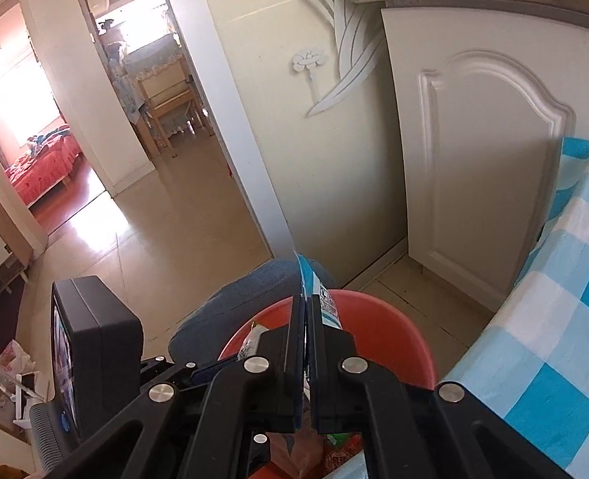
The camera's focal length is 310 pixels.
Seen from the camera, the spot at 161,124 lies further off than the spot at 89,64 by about 64.5 centimetres.
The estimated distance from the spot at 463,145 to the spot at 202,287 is 99.2 centimetres.
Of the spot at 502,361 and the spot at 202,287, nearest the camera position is the spot at 502,361.
